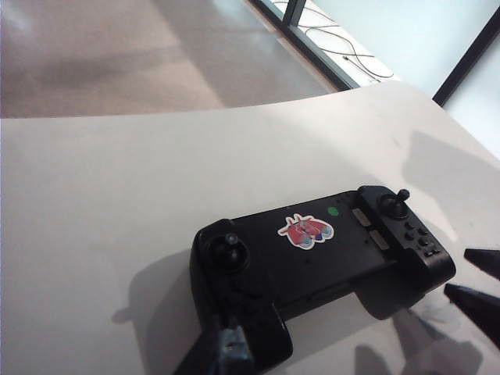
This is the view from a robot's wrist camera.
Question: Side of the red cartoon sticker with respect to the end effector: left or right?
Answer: Right.

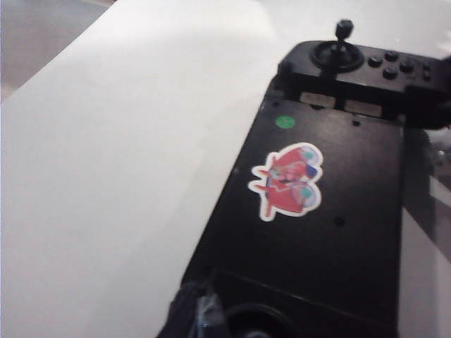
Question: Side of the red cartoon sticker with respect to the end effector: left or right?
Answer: Right.

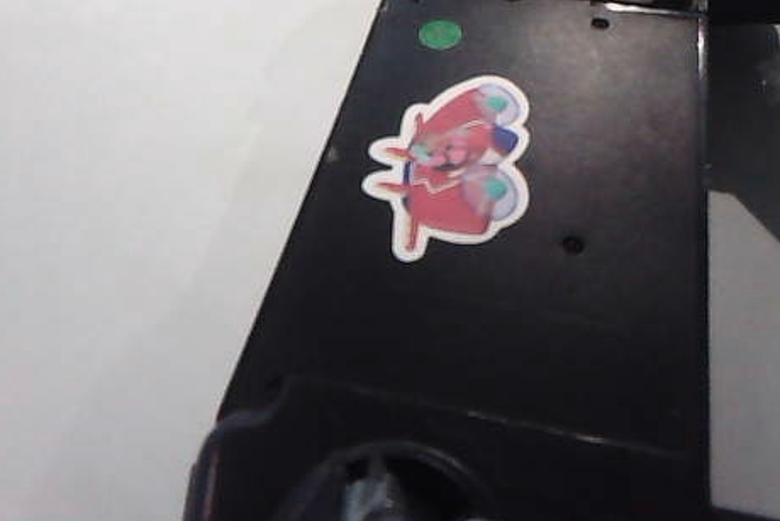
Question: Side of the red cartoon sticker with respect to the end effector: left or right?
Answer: Right.

